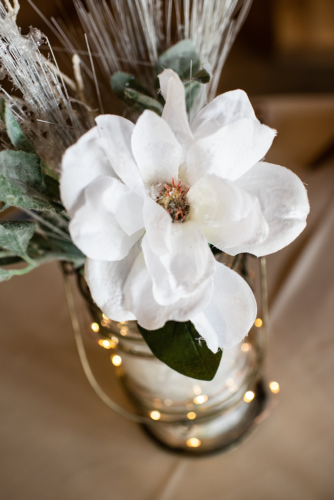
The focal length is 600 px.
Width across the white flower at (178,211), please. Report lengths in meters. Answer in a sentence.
Side to side, the width of the white flower at (178,211) is about 0.11 m.
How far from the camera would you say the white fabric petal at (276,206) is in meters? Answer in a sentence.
The distance between the lens and the white fabric petal at (276,206) is 0.27 m.
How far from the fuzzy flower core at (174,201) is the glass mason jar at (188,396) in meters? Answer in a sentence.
The real-world distance between the glass mason jar at (188,396) and the fuzzy flower core at (174,201) is approximately 0.19 m.
